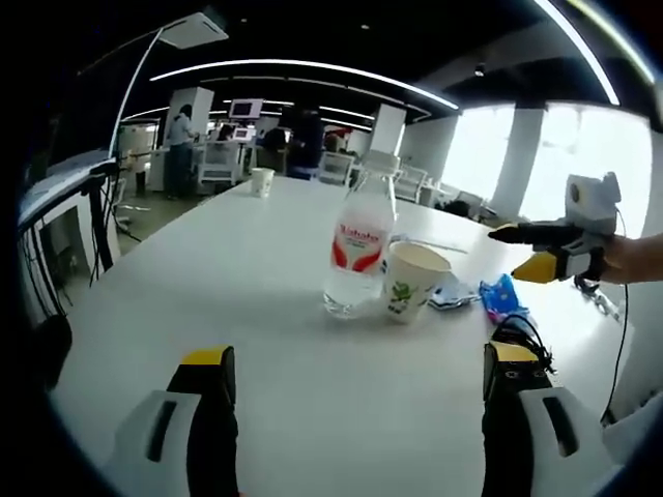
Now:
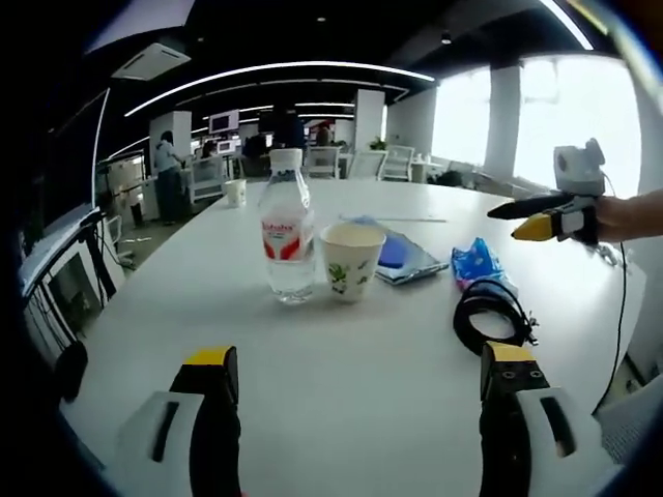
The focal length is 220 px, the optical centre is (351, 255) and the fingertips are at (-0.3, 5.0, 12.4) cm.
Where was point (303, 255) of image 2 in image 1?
[377, 269]
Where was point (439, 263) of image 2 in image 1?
[474, 294]
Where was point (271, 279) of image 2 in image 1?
[329, 287]
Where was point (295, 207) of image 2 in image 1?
[384, 218]
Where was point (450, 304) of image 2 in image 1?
[484, 336]
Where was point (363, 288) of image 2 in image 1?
[418, 310]
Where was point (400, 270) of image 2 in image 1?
[442, 296]
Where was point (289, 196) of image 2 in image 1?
[377, 205]
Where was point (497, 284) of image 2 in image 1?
[525, 320]
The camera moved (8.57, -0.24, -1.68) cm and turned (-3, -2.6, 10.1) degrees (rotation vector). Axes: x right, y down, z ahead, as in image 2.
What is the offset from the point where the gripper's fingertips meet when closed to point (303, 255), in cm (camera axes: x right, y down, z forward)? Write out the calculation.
Match in image 1: (377, 269)
Lens distortion: small
Corrected for the turn = (377, 269) rotated by (3, 2.6, -10.1) degrees = (388, 252)
Parallax in x = 388 - 303 = 85 px
Pixels from centre = 388 - 351 = 37 px
Depth = (focal length × move right - pixels from centre × move ahead) / parallax = (220 × 8.57 - 37 × (-1.68)) / 85 = (1885.4 - (-62.16)) / 85 = 1947.56 / 85 = 22.9 cm
Right of the camera = (x - centre x) × depth / focal length = (303 - 351) × 22.9 / 220 = -5.0 cm
Down from the camera = (y - centre y) × depth / focal length = (255 - 255) × 22.9 / 220 = 0.0 cm
Offset = (right, down, depth) - fingertips = (-5.0, 0.0, 22.9) - (-0.3, 5.0, 12.4) = (-4.7, -5.0, 10.5) cm
Is that point where the fingertips would close? no
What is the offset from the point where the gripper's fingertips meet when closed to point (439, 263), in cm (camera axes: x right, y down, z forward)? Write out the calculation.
Match in image 1: (474, 294)
Lens distortion: too large to triangulate
Depth by eye ≈ 33.4 cm
Right of the camera ≈ 14.2 cm
Down from the camera ≈ 1.3 cm
Offset = (right, down, depth) - fingertips = (14.2, 1.3, 33.4) - (-0.3, 5.0, 12.4) = (14.5, -3.7, 21.0) cm
Is that point where the fingertips would close? no
